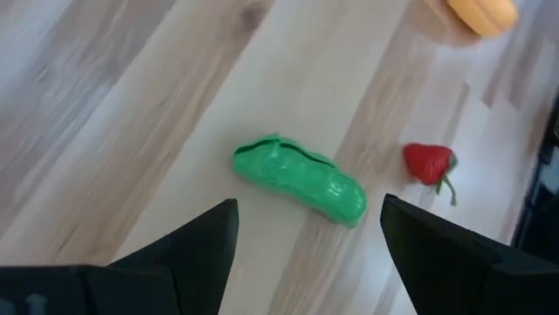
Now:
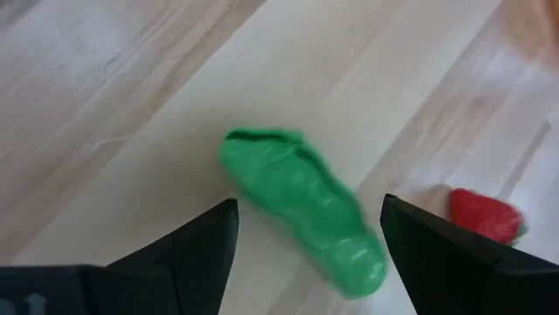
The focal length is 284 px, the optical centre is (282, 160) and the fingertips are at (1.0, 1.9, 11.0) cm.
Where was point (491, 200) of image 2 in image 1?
[433, 147]
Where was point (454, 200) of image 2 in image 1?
[408, 153]
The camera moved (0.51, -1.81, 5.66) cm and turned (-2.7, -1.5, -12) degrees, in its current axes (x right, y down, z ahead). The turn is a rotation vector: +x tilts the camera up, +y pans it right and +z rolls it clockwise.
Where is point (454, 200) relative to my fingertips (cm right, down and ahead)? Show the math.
Match in image 1: (408, 153)
Lens distortion: small
Without the rotation = (408, 153) rotated by (2.7, 1.5, 12) degrees = (417, 167)
Disparity in x = 417 - 454 = -37 px
Pixels from centre = 417 - 282 = 135 px
Depth = (focal length × move right - pixels from centre × move ahead) / disparity = (284 × 0.51 - 135 × 5.66) / (-37) = (144.84 - 764.1) / (-37) = -619.26 / (-37) = 16.7 cm
Right of the camera = (x - centre x) × depth / focal length = (454 - 282) × 16.7 / 284 = 10.1 cm
Down from the camera = (y - centre y) × depth / focal length = (200 - 160) × 16.7 / 284 = 2.4 cm
From the fingertips = (right, down, depth) - fingertips = (10.1, 2.4, 16.7) - (1.0, 1.9, 11.0) = (9.1, 0.5, 5.7) cm
Between the fingers? no
